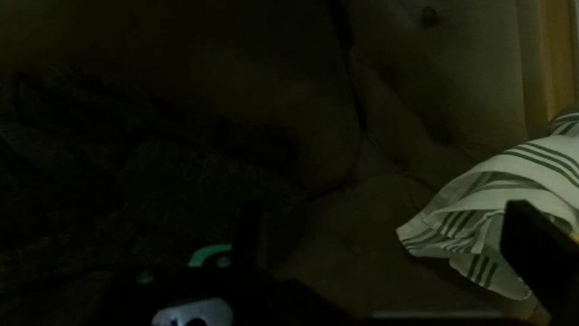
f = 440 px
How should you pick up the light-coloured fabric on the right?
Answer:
Pinch a loose fold and lift gently
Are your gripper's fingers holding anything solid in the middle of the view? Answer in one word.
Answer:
No
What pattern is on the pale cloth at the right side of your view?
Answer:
Dark green stripes
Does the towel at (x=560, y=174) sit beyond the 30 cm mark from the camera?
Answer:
Yes
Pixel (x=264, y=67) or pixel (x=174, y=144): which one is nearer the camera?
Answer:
Pixel (x=174, y=144) is closer.
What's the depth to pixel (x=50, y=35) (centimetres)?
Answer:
Maybe 58 cm.
